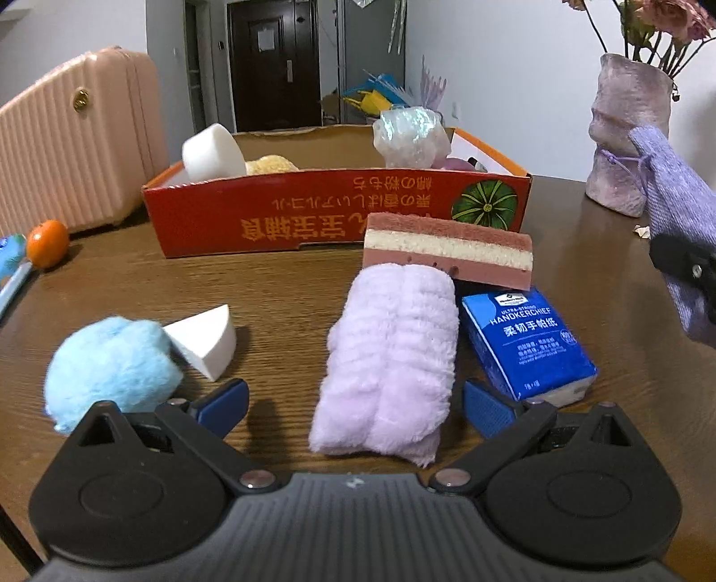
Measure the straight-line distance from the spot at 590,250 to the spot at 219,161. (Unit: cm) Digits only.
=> 35
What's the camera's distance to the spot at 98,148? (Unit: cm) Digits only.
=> 27
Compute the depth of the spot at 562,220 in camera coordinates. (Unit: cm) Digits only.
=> 33
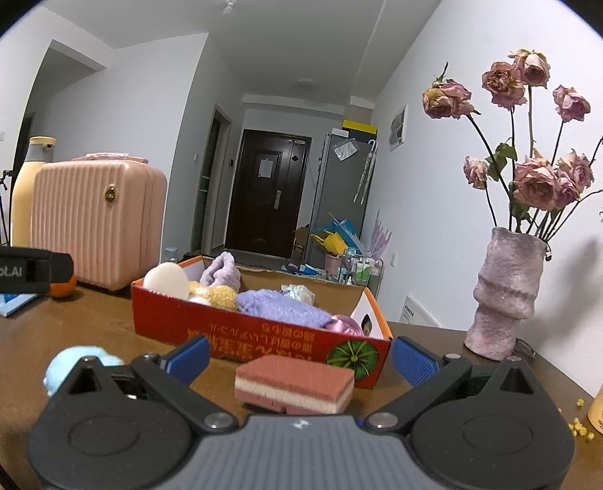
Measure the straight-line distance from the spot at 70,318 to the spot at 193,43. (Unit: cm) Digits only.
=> 311
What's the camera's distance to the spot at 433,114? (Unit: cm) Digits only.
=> 30
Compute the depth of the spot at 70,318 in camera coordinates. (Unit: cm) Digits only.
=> 30
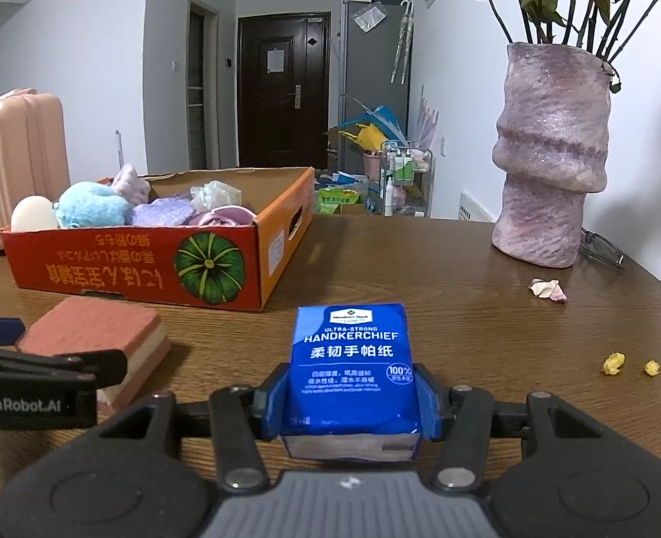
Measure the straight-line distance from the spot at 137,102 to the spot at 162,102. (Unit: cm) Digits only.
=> 33
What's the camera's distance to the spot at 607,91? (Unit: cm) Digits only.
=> 25
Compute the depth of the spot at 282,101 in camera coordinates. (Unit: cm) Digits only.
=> 421
